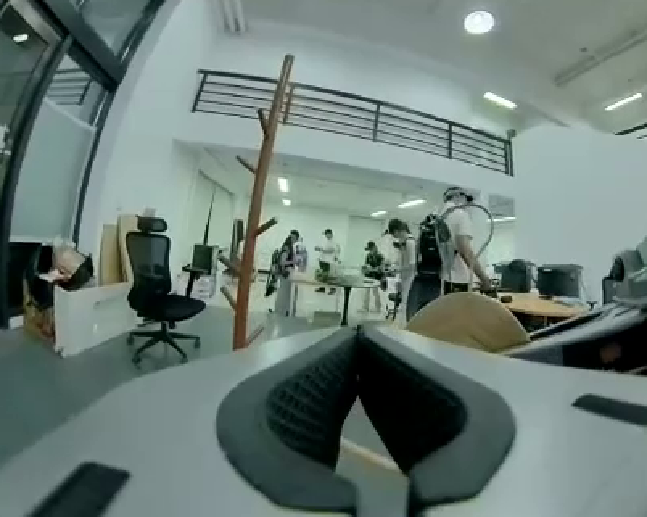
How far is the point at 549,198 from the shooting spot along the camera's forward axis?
124.30 inches

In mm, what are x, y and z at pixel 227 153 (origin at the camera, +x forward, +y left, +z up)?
(3924, 1728, 1774)

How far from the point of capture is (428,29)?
3033 millimetres

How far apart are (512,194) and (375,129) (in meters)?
3.141

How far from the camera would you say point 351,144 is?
365.7 cm

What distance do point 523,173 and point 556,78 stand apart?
2736mm

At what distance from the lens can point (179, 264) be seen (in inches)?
177.16

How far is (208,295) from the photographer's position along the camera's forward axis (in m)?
4.762

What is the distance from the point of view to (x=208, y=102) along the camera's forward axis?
3.428 m

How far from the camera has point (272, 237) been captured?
6.295 meters

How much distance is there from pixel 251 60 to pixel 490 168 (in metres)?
5.066

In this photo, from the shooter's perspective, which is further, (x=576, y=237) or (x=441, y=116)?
(x=441, y=116)

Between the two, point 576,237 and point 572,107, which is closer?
point 576,237

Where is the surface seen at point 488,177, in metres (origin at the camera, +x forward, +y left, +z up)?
(3.883, -3.200, 1.476)

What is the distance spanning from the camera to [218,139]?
11.447 feet

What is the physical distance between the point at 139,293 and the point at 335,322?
105.67 inches
